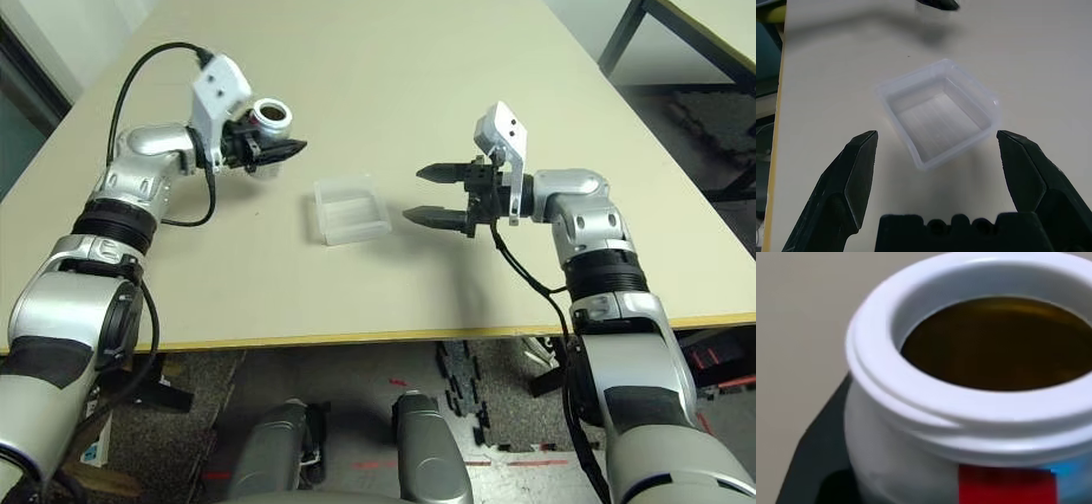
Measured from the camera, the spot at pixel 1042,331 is 91 mm away.
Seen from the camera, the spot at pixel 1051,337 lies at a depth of 91 mm.
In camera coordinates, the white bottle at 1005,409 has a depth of 62 mm.
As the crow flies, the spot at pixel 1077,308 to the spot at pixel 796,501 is 62 mm.
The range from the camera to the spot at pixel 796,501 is 76 mm.
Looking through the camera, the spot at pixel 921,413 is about 64 mm away.
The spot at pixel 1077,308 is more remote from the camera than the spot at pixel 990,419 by 26 mm.
